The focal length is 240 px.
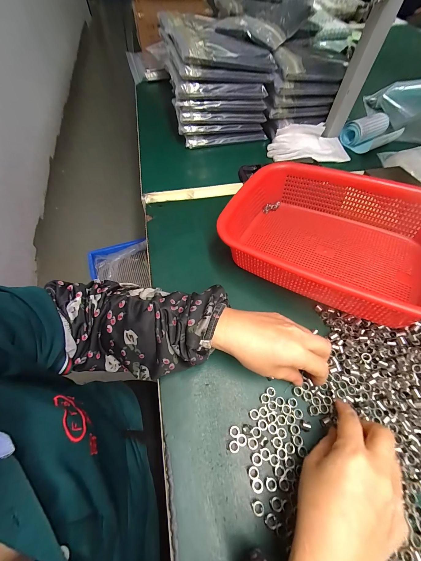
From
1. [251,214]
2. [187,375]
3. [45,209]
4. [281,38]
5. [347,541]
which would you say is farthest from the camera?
[45,209]

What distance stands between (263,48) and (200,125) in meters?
0.186

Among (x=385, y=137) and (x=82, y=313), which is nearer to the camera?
(x=82, y=313)

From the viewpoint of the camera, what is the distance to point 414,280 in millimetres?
315

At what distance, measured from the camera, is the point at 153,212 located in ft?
1.389

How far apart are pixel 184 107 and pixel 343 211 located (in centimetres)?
37.9

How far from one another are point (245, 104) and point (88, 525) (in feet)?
2.216

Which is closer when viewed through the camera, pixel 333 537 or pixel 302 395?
pixel 333 537

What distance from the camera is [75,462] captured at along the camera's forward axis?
0.198 m

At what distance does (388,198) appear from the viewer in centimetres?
34.6

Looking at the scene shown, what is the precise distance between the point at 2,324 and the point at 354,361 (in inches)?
14.36

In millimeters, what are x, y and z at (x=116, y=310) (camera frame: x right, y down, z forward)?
(-108, 34, 271)

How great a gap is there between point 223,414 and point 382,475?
0.474 feet

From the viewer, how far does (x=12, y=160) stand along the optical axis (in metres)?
0.943

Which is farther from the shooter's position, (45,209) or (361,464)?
(45,209)

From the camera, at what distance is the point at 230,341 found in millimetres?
239

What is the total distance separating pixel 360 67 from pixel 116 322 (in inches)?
24.65

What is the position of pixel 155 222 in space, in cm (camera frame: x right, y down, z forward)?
(-9.7, -10.2, 41.8)

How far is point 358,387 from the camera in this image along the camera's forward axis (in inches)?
10.91

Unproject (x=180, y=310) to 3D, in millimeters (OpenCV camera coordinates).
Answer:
(-33, 32, 256)

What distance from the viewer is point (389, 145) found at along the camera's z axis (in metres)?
0.556

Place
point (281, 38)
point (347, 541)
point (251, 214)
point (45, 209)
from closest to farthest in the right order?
point (347, 541) < point (251, 214) < point (281, 38) < point (45, 209)

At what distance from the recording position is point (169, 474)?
235 millimetres
